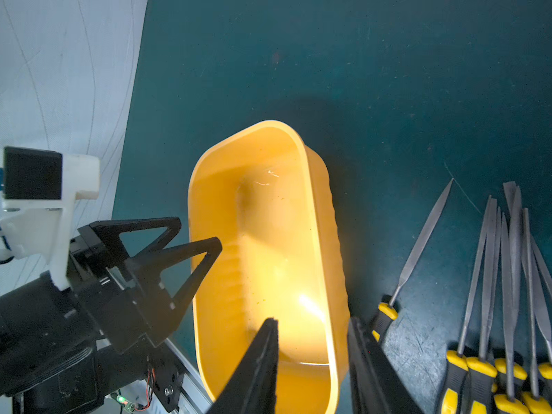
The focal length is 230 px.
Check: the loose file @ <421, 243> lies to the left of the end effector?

No

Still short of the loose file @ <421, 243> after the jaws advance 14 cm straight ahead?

No

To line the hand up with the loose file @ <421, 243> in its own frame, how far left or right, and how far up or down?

Right: 10.2 cm, then down: 2.9 cm

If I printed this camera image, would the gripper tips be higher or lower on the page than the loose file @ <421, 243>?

Lower

